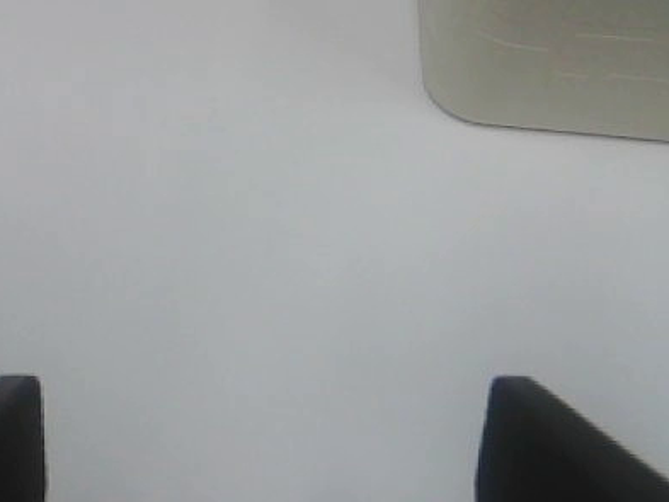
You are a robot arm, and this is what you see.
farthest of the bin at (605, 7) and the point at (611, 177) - The point at (611, 177)
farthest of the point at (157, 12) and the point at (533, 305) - The point at (157, 12)
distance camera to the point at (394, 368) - 308 millimeters
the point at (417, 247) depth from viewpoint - 339 millimeters
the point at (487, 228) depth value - 350 millimeters
